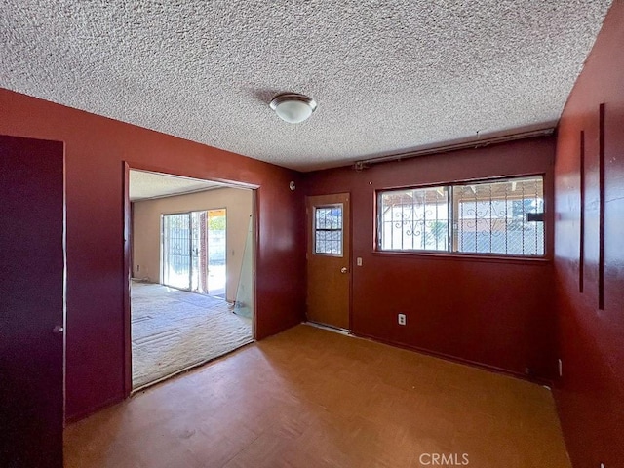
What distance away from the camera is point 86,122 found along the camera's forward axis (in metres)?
2.04

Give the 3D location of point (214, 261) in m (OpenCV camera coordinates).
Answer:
(-2.31, 0.66, 6.26)

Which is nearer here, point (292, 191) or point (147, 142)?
point (147, 142)

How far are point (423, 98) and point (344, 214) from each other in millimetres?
2017

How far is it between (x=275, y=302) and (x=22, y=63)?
3143 mm

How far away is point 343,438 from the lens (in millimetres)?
1801

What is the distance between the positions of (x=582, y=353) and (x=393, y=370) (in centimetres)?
161

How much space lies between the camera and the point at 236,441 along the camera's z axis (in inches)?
69.9

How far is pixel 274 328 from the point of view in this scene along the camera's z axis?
12.1 ft

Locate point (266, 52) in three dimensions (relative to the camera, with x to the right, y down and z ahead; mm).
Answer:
(-233, -934, 1351)

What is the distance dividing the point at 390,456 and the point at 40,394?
2.00 m

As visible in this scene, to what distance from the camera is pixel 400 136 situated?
2604 millimetres

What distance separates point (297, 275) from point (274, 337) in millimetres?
964

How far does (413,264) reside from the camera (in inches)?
124

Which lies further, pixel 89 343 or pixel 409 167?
pixel 409 167

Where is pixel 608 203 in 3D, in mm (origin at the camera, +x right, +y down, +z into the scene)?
(1198, -124, 1062)

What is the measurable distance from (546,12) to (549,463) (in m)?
2.42

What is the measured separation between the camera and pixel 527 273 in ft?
8.21

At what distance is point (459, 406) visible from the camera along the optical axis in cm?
214

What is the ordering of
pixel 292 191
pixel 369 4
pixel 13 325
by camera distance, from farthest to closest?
pixel 292 191 > pixel 13 325 > pixel 369 4

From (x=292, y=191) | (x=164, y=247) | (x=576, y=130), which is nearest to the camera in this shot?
(x=576, y=130)

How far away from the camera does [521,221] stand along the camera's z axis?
2.61 metres

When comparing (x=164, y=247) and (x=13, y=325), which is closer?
(x=13, y=325)
